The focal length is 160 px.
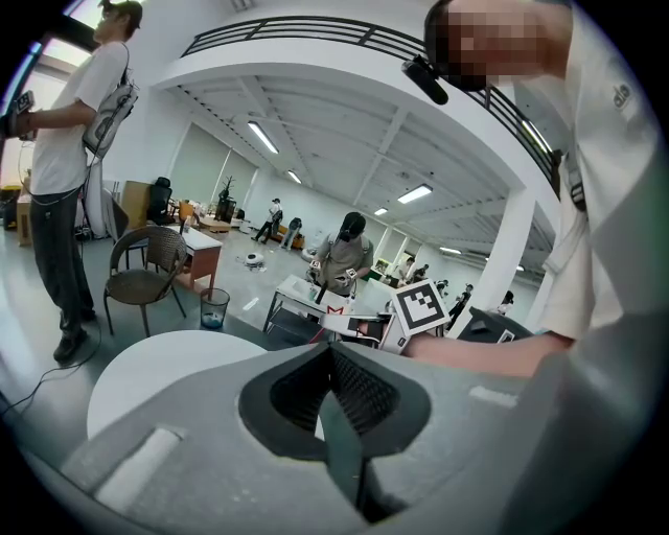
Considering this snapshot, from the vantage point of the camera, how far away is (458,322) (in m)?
1.271

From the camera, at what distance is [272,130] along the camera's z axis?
2.558 m

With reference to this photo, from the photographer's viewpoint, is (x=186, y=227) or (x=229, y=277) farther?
(x=229, y=277)

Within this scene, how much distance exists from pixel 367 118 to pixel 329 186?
128.47 inches

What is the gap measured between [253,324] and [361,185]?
13.203ft

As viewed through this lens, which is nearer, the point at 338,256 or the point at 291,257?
the point at 338,256

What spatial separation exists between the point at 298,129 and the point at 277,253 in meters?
3.242

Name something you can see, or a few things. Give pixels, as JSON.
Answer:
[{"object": "wicker chair", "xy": [147, 275]}]

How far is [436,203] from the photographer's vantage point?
2.944 meters

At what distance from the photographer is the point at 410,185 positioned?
9.260ft

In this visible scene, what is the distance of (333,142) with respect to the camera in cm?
244.9

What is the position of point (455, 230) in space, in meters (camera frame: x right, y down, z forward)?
(3.363, -0.907, 3.601)

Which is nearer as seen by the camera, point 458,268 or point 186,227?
point 186,227

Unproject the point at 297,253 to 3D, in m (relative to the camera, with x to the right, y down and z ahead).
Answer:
(-1.214, -0.364, 5.481)

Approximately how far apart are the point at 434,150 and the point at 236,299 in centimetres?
330.1

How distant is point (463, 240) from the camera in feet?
12.788

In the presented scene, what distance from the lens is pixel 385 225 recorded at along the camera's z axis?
4.747 m

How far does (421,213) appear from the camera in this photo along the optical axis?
3884 millimetres
